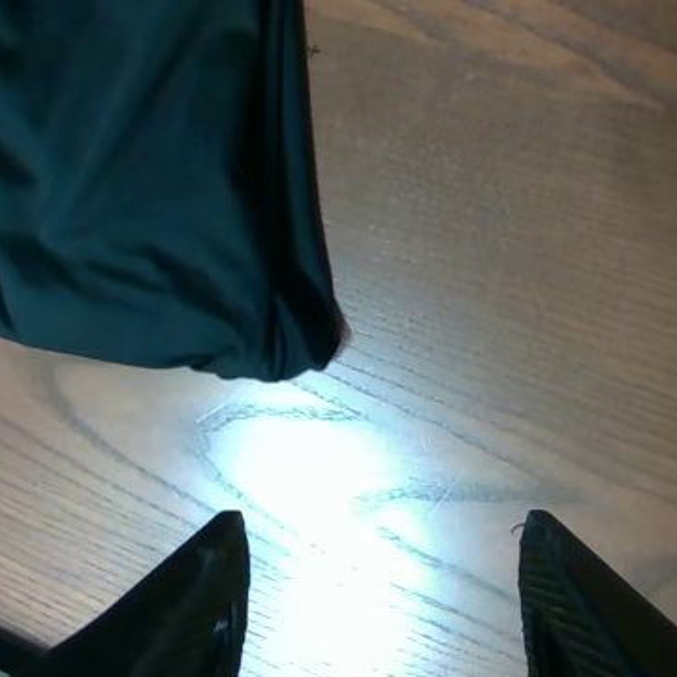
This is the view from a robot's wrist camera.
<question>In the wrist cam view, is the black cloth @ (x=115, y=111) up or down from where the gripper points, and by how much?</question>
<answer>up: 4.7 centimeters</answer>
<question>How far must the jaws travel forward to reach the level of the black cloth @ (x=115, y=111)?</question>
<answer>25.4 centimeters</answer>
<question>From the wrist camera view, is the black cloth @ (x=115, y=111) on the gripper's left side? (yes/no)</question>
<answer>yes</answer>
